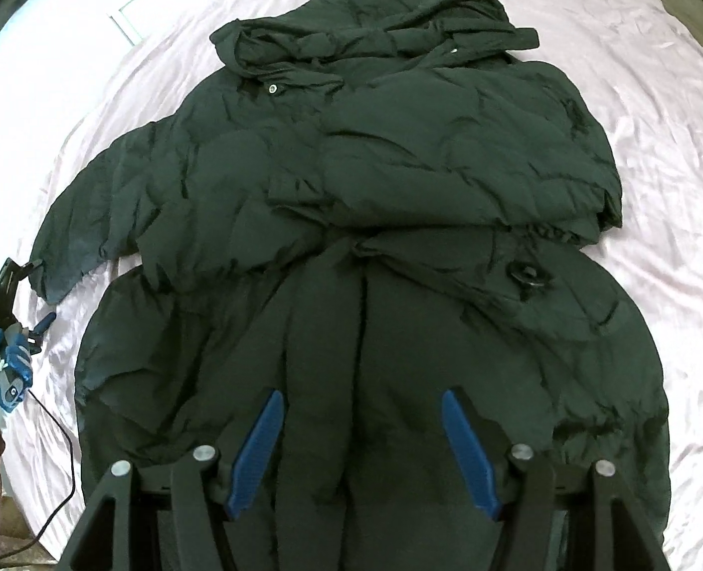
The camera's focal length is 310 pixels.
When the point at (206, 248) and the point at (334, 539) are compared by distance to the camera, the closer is the point at (334, 539).
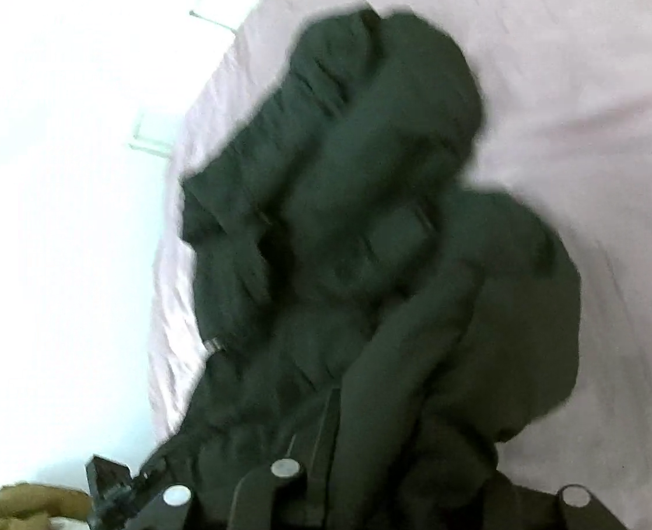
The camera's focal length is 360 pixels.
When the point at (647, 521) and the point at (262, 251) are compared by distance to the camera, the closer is the point at (647, 521).
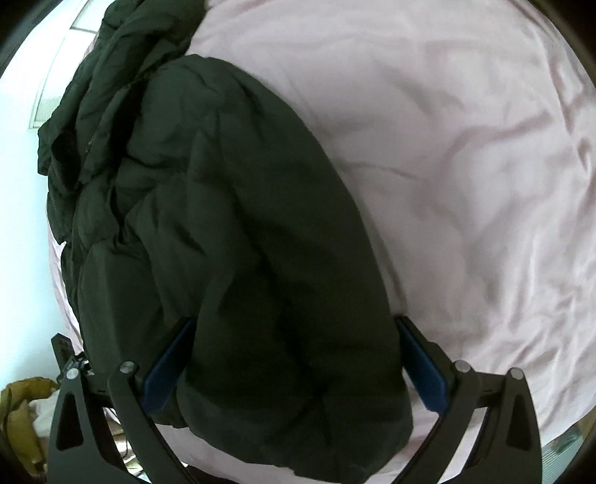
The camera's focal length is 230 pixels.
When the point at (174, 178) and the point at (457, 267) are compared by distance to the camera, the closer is the point at (457, 267).
